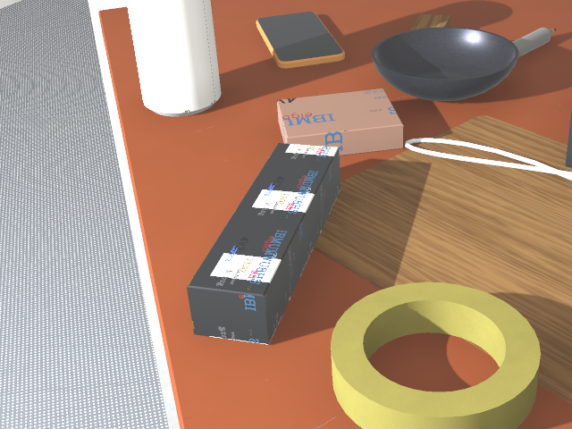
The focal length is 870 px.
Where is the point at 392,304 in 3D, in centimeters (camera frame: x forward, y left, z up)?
(50.2, -6.1, -5.2)

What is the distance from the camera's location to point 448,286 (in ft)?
1.683

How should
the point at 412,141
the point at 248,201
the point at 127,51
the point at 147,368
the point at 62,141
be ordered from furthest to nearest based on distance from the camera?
the point at 62,141, the point at 147,368, the point at 127,51, the point at 412,141, the point at 248,201

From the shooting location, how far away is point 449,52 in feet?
2.786

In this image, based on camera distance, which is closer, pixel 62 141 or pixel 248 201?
pixel 248 201

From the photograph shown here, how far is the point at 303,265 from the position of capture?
1.891ft

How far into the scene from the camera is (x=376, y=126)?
704 millimetres

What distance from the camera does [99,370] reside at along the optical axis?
1.877 m

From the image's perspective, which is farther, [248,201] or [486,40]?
[486,40]

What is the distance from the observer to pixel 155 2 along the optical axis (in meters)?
0.738

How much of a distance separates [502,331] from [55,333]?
1664 millimetres

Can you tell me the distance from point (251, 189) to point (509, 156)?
0.723ft

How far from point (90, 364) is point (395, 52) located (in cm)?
127.6

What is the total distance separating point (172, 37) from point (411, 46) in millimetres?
239

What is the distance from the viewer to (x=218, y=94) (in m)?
0.811

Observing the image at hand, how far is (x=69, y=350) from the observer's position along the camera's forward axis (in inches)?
76.40

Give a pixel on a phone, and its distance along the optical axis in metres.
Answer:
(299, 40), 0.923 metres

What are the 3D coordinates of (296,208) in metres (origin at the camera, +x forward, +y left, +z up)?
(0.575, -0.007, 0.004)
